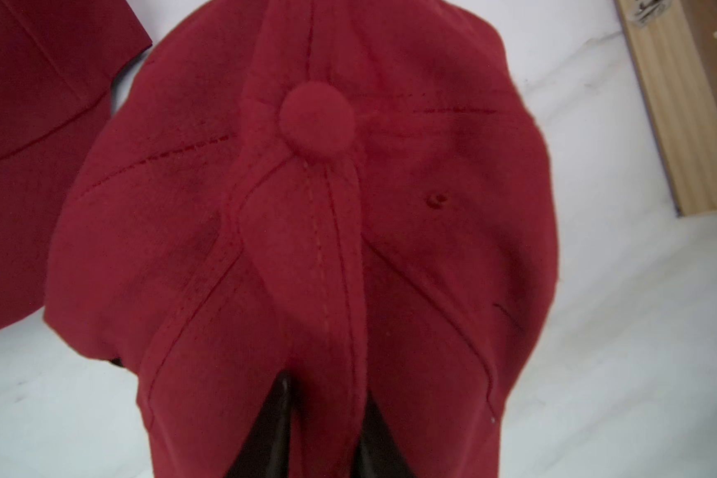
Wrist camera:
Horizontal centring requires the red cap located at (30, 54) to move toward the right.
Distance to the camera of the top button located at (317, 113), compared with the red cap located at (30, 54): closer.
For the top button located at (317, 113) to get to the red cap located at (30, 54), it must be dragged across the image to the left.
